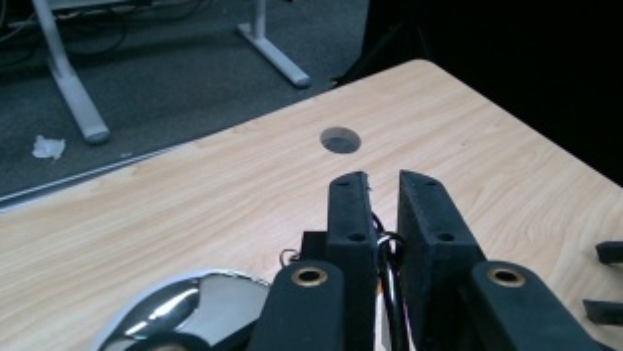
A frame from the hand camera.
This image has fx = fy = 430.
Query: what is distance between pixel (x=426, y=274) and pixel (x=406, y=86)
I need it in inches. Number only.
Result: 23
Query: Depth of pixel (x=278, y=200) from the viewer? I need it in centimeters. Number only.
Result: 45
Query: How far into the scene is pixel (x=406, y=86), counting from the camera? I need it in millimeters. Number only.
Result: 621
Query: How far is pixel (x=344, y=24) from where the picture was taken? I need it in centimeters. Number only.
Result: 213
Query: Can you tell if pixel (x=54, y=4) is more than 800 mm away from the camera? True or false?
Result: True.
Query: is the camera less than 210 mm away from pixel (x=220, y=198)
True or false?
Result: False.
